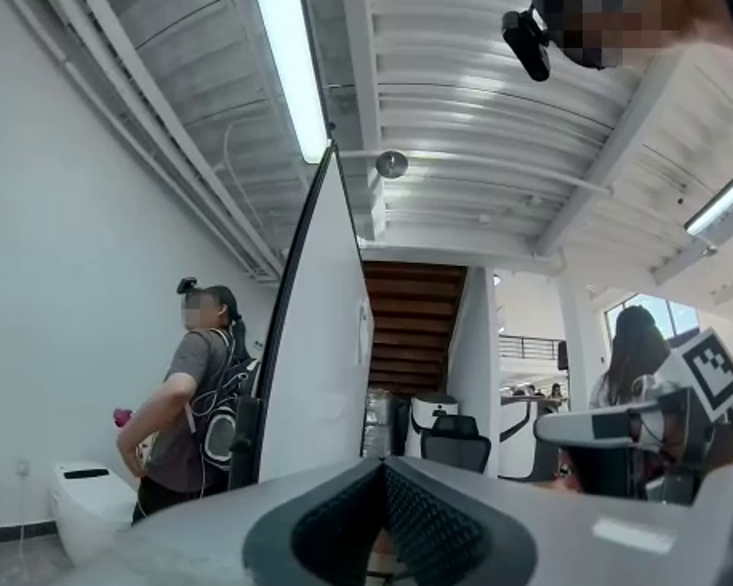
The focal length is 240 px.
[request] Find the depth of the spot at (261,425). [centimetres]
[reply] 26.7 centimetres
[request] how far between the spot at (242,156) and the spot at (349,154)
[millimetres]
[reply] 979 millimetres
